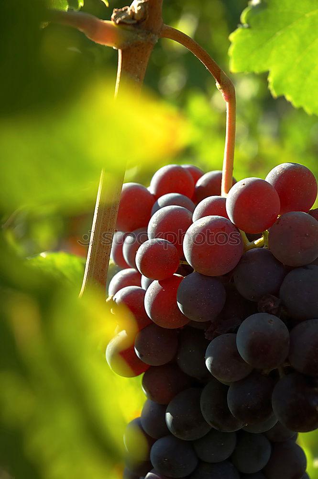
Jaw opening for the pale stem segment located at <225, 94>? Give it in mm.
4
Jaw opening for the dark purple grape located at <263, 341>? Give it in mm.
15
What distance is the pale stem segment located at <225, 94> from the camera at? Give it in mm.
244
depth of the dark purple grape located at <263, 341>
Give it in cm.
19.5
